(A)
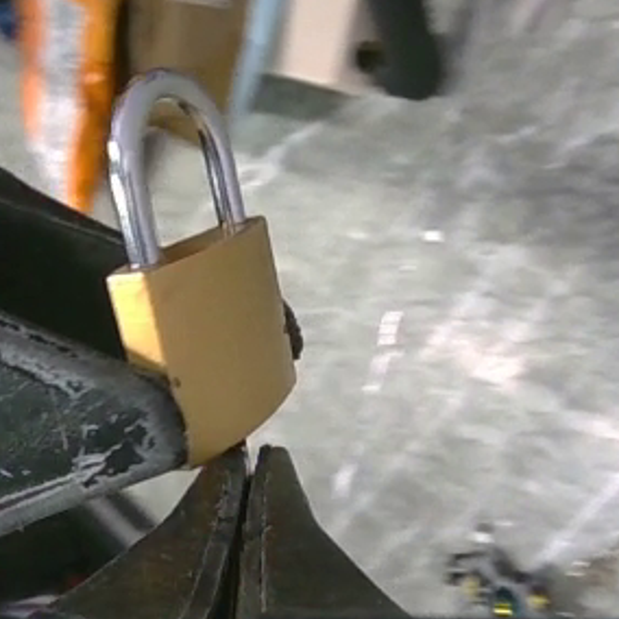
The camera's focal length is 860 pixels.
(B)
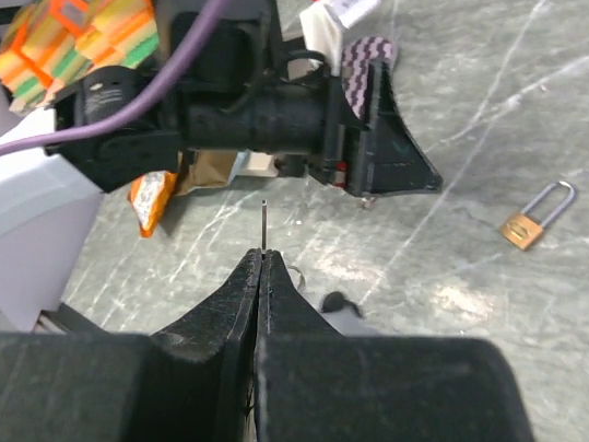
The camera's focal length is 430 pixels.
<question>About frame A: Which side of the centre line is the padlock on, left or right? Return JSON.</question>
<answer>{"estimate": "left"}</answer>
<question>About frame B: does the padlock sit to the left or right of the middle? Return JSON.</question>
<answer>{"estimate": "right"}</answer>
